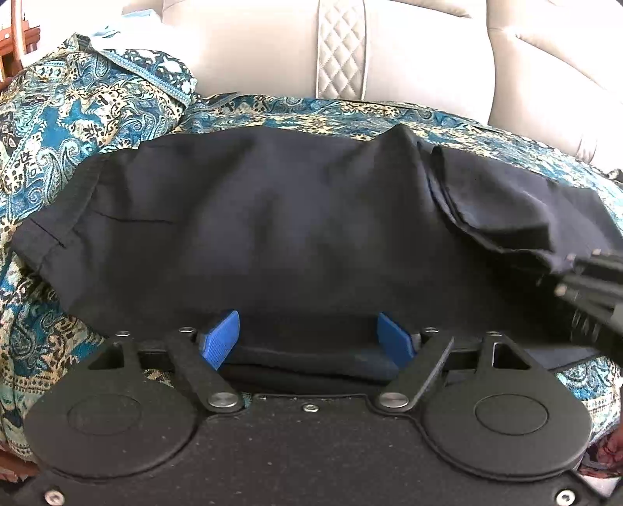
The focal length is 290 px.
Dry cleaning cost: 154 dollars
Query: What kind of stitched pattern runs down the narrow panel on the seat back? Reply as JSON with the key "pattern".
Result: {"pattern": "diamond quilting"}
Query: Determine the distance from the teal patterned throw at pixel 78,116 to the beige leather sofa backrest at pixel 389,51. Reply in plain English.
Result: Straight line: 49.7 centimeters.
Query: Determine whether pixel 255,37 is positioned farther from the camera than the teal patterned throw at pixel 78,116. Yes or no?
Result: Yes
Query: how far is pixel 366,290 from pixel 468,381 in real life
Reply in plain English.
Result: Best guess: 11.3 centimeters.
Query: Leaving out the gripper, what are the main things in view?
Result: Dark trousers or similar garment, patterned cloth, sofa
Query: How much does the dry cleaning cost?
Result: 154 dollars
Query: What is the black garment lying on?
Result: The black garment is lying on a blue paisley cloth.
